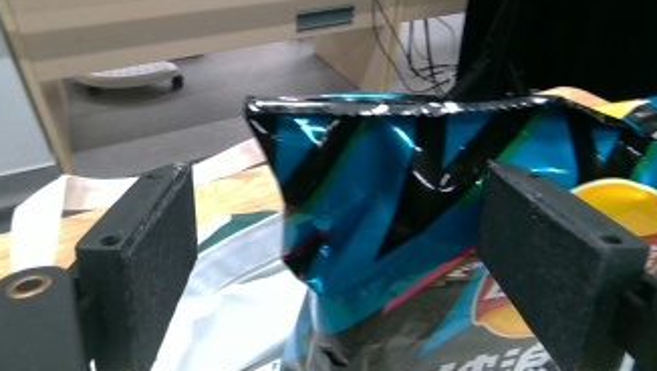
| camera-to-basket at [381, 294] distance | no basket in view |
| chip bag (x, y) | [430, 196] |
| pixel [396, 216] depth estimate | 11.1 cm |
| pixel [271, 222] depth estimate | 25.9 cm |
